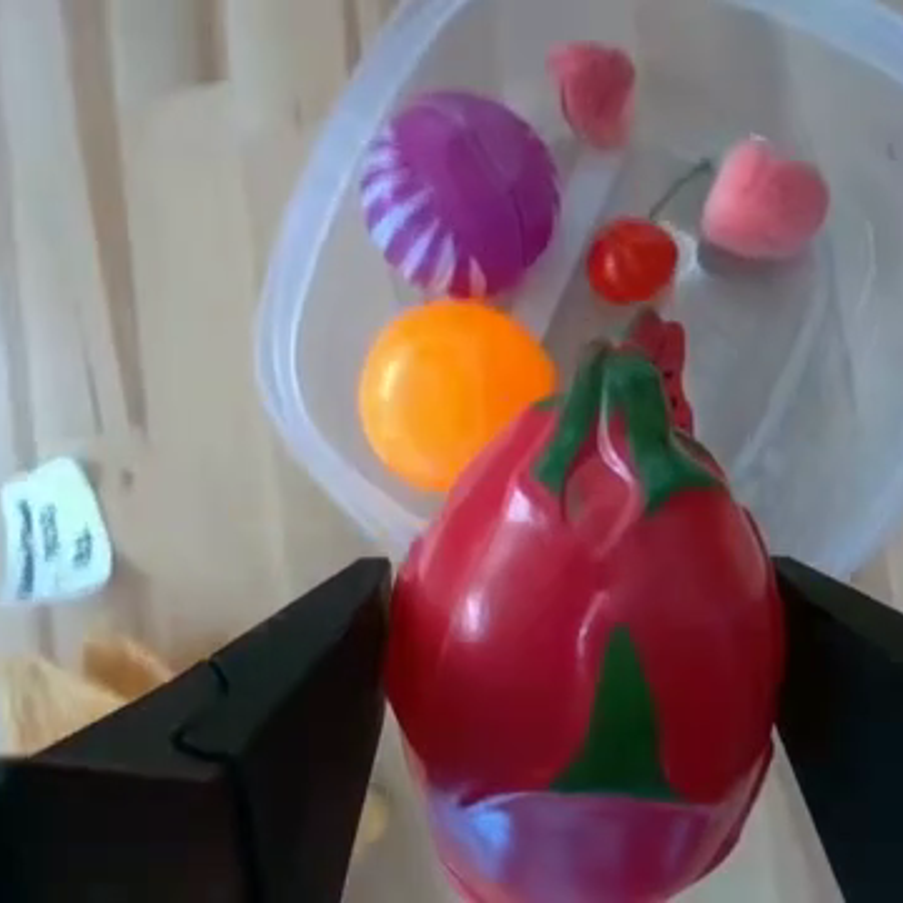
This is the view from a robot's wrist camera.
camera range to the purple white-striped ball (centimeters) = 20.2
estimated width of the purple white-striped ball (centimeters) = 5.1
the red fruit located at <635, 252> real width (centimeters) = 2.3
